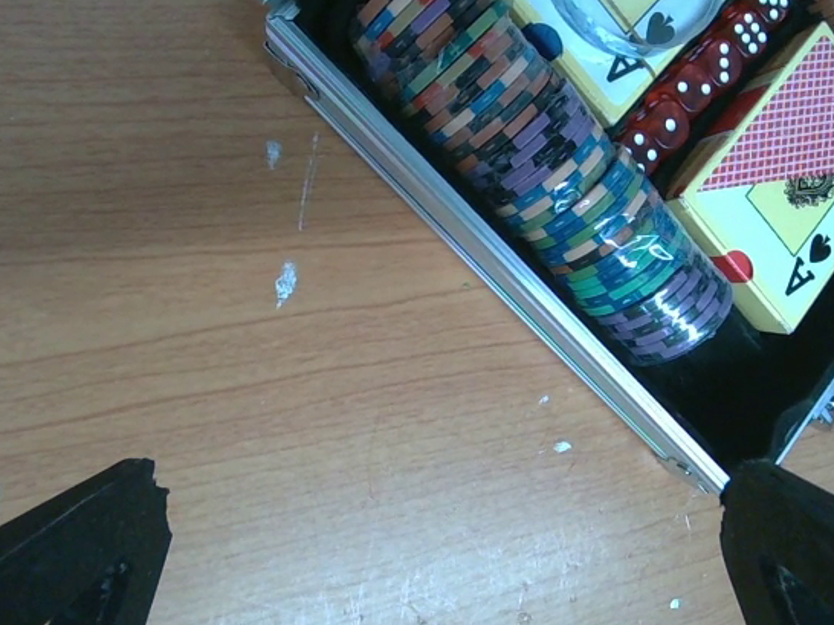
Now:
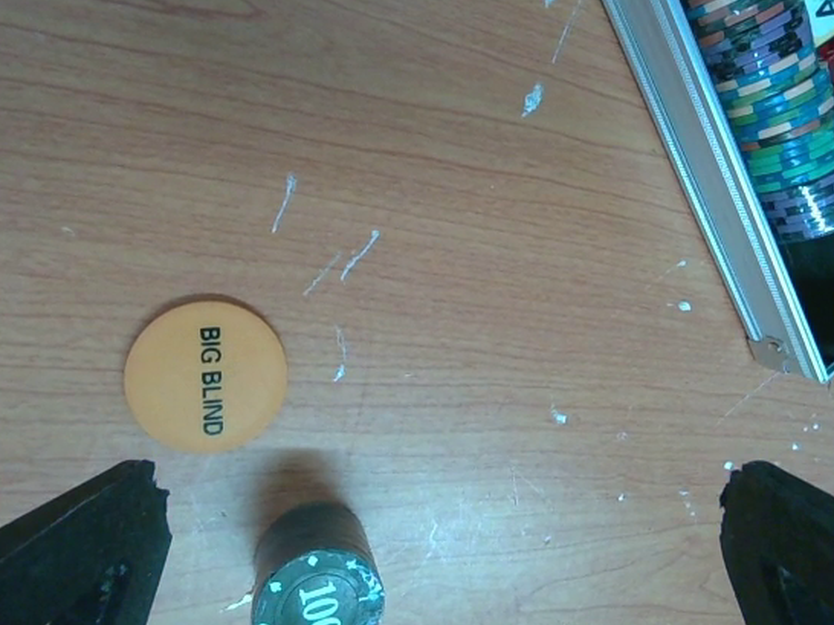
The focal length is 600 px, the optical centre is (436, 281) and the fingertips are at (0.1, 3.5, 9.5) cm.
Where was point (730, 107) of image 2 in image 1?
[522, 232]
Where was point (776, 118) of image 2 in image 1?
[575, 238]
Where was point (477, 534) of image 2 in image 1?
out of view
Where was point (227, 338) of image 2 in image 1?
out of view
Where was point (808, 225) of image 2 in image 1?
[663, 344]
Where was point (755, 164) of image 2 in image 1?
[576, 286]
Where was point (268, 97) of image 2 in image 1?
out of view
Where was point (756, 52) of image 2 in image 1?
[521, 171]
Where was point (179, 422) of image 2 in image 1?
out of view
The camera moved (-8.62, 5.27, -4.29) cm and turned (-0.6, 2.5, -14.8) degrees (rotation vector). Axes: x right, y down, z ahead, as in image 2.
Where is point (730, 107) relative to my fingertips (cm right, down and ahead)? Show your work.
In image 1: (522, 232)
Lens distortion: small
Corrected for the turn = (522, 232) rotated by (0.6, -2.5, 14.8) degrees = (506, 246)
Parallax in x = 506 − 730 = -224 px
Pixels from centre = 506 − 436 = 70 px
Depth = (focal length × move right − pixels from centre × move ahead) ÷ parallax = (600 × (-8.62) − 70 × (-4.29)) ÷ (-224) = (-5172 − (-300.3)) ÷ (-224) = -4871.7 ÷ (-224) = 21.7 cm
Right of the camera ≈ 10.8 cm
Down from the camera ≈ -6.4 cm
Offset = (right, down, depth) − fingertips = (10.8, -6.4, 21.7) − (0.1, 3.5, 9.5) = (10.7, -9.9, 12.2) cm
Would the fingertips close on that exact spot? no
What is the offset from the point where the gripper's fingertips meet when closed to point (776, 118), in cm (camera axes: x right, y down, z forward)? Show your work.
In image 1: (575, 238)
Lens distortion: small
Corrected for the turn = (575, 238) rotated by (0.6, -2.5, 14.8) degrees = (555, 265)
Parallax in x = 555 − 776 = -221 px
Pixels from centre = 555 − 436 = 119 px
Depth = (focal length × move right − pixels from centre × move ahead) ÷ parallax = (600 × (-8.62) − 119 × (-4.29)) ÷ (-221) = (-5172 − (-510.51)) ÷ (-221) = -4661.49 ÷ (-221) = 21.1 cm
Right of the camera ≈ 12.1 cm
Down from the camera ≈ -5.8 cm
Offset = (right, down, depth) − fingertips = (12.1, -5.8, 21.1) − (0.1, 3.5, 9.5) = (12.0, -9.3, 11.6) cm
Would the fingertips close on that exact spot? no
